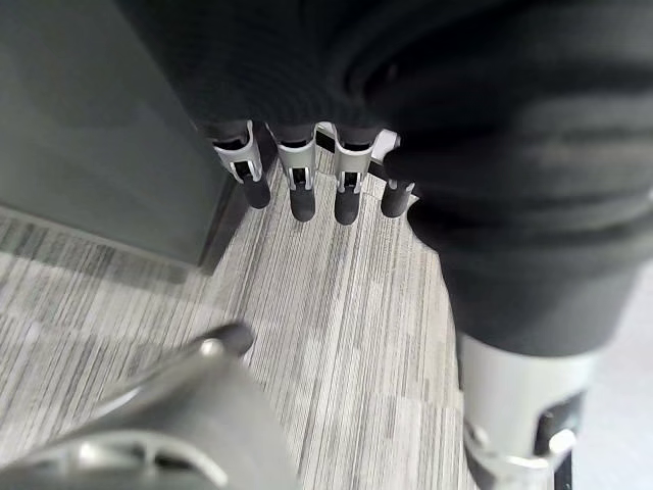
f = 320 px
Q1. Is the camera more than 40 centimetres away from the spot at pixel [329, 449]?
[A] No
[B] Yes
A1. B

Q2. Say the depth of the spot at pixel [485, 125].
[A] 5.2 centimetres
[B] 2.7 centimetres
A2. A

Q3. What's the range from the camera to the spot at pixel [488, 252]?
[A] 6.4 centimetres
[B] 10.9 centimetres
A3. A

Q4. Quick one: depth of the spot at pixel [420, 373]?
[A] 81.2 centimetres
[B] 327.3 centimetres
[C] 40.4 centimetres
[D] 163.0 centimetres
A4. A

